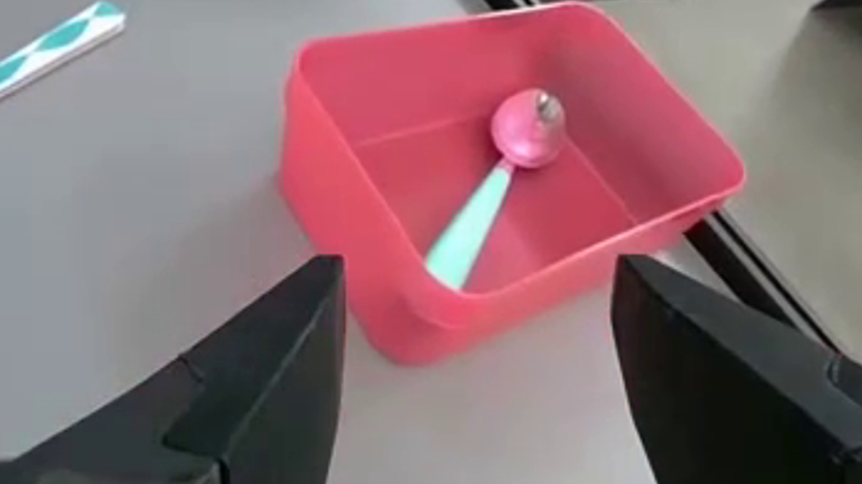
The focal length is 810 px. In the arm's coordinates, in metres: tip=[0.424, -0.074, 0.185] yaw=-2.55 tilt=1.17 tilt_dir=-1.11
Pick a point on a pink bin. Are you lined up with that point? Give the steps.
Pink bin: pixel (396, 92)
Where the gripper would land if it went straight down: below the picture
Error right in the picture ≈ 0.022 m
Error up in the picture ≈ 0.217 m
Picture right, in the arm's axes = (cos(yaw), sin(yaw)) = (cos(-2.55), sin(-2.55)) = (-0.830, -0.558)
Picture up, in the arm's axes = (-sin(yaw), cos(yaw)) = (0.558, -0.830)
Move = error right × picture right + error up × picture up = 0.022 × (-0.830, -0.558) + 0.217 × (0.558, -0.830) = (0.103, -0.192) m
Goal = tip + move = (0.424, -0.074) + (0.103, -0.192) = (0.527, -0.266) m
Length of the move = √(0.103² + (-0.192)²) = 0.218 m
Lined up (within 0.02 m)? 0.218 ≥ 0.02, so no
